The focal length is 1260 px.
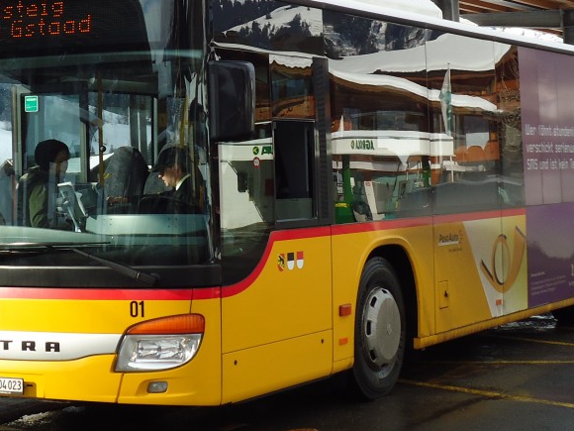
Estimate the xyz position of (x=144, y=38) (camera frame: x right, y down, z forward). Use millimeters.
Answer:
(-831, -1035, 7308)

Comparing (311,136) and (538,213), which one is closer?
(311,136)

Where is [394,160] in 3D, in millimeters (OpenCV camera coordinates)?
(812, -420, 9539)

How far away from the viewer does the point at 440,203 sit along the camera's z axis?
10.3m

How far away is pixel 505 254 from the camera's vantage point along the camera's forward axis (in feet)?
37.7

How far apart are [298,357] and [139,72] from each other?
217 cm

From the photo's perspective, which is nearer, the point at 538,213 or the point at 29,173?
the point at 29,173

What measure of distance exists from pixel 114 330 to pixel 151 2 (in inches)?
75.5

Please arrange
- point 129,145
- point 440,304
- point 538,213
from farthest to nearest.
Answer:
point 538,213 → point 440,304 → point 129,145

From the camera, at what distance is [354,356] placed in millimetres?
8984

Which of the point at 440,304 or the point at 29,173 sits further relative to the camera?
the point at 440,304

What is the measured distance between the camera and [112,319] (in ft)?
24.0

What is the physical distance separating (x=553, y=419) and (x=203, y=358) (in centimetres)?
268

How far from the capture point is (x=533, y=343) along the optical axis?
12.9 meters

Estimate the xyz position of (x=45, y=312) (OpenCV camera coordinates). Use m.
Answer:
(-1.42, 0.57, 7.44)

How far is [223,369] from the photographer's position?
24.6 feet

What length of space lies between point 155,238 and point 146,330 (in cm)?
53

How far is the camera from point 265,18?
8.01 metres

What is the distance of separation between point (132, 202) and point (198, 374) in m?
1.06

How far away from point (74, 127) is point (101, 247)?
2.38 ft

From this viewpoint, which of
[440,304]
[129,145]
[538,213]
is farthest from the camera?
[538,213]

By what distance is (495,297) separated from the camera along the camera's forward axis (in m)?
11.3

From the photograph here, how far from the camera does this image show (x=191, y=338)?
7338 millimetres
